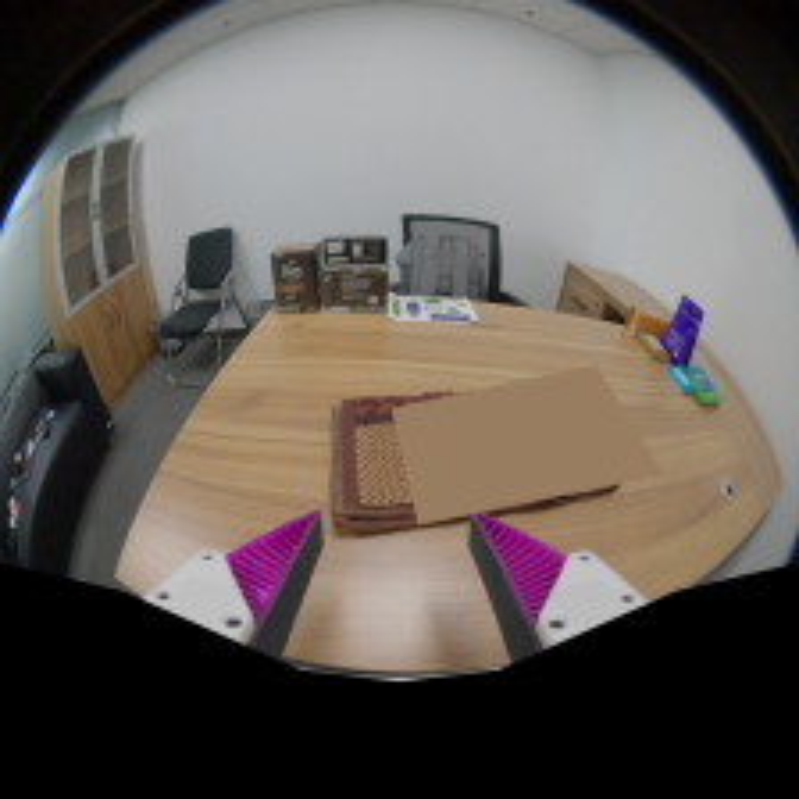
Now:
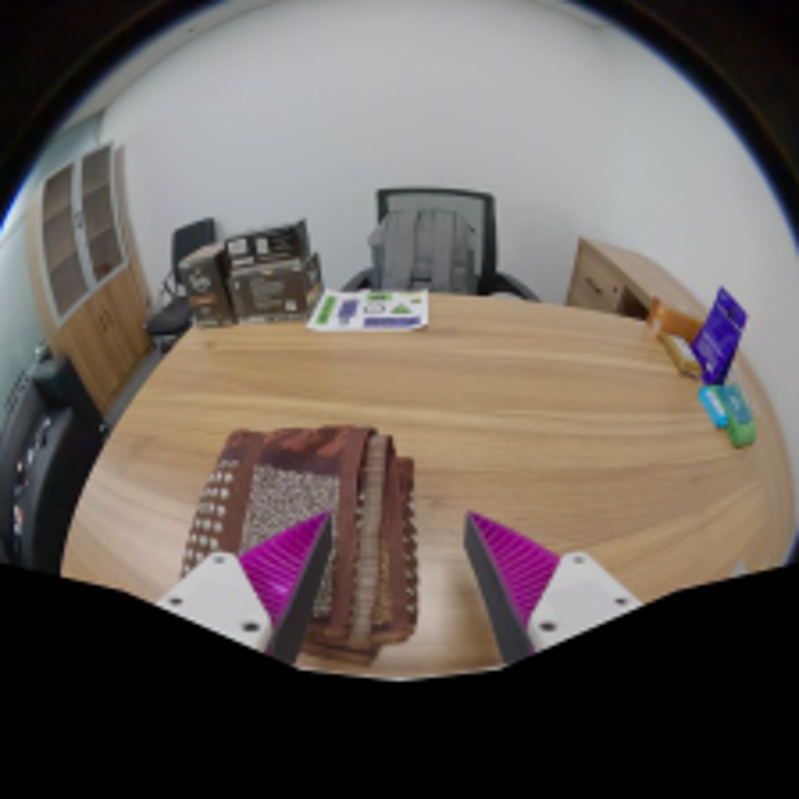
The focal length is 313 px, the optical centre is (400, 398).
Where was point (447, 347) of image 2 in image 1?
[495, 335]
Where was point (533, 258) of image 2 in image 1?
[524, 280]
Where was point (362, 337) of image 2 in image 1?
[432, 326]
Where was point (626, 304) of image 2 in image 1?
[607, 315]
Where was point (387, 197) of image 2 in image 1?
[411, 222]
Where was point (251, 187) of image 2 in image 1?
[272, 201]
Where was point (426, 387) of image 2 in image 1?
[490, 357]
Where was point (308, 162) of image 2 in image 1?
[329, 182]
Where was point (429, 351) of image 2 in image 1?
[484, 337]
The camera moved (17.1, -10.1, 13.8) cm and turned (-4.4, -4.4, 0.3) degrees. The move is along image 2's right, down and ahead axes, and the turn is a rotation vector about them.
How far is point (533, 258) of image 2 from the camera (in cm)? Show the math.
Match in image 1: (524, 280)
Lens distortion: too large to triangulate
Depth by eye ≈ 146.9 cm
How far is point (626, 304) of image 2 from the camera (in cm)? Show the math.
Match in image 1: (607, 315)
Lens distortion: too large to triangulate
Depth by eye ≈ 80.3 cm
